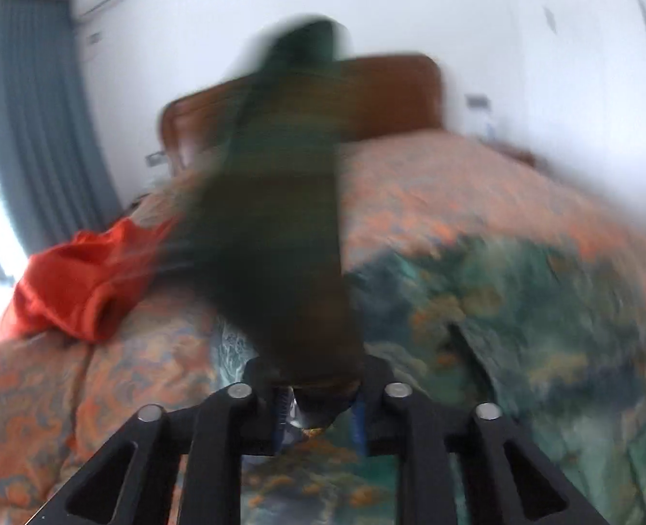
1. Measure the point at [89, 197] to the point at [376, 89], straight line. Give it in metres. Just the number.
2.07
2. Please compare the point at [104, 208] and the point at [526, 413] and say which is nearer to the camera.
point at [526, 413]
3. What is the distance between the point at [104, 208] and the point at [526, 413], measured point to point in metres? Just the number.
2.47
4. Could you estimate how far the point at [357, 41] is from the camera in metres? Just the number.
1.49
5. Say which is more distant from the camera: the point at [169, 316] or the point at [164, 56].
point at [164, 56]
6. For this image, determine the depth of the point at [376, 89]. Give it in metres. Just the number.
1.56
